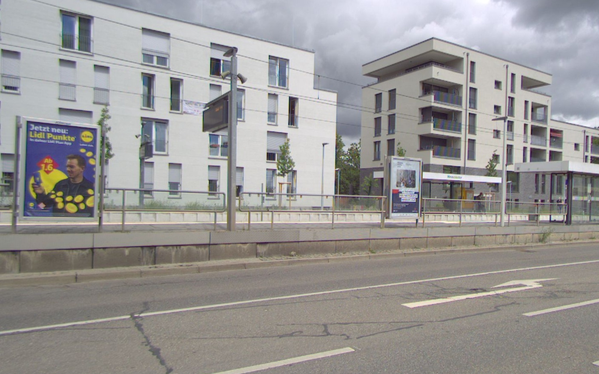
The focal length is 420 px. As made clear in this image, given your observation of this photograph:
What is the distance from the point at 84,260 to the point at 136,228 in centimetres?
112

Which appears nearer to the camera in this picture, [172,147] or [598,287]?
[598,287]

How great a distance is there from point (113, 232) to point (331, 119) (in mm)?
31014

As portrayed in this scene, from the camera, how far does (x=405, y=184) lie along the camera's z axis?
13148mm

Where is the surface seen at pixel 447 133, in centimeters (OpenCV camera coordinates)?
(1728, -594, 4839)

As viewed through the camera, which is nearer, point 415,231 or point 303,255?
point 303,255

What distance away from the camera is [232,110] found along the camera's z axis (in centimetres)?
1019

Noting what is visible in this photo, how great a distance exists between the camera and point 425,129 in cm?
4494

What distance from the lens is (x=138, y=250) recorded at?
902cm

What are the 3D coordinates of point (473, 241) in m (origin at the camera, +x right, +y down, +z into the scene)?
(6.12, 1.86, 14.42)

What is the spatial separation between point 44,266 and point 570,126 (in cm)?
6810

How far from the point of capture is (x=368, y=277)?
27.5 ft

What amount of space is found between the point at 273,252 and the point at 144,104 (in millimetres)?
23569

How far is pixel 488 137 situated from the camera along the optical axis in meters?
49.7

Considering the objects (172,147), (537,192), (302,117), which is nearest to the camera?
(172,147)

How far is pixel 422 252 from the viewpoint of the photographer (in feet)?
40.1

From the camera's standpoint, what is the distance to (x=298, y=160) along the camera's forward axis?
120ft

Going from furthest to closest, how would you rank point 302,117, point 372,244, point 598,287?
point 302,117 > point 372,244 > point 598,287

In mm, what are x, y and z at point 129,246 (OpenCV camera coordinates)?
(-3565, 1205, 8913)

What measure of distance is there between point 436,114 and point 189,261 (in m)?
44.2

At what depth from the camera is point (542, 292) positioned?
6997mm

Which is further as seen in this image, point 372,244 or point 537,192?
point 537,192

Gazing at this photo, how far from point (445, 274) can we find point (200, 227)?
18.1 ft
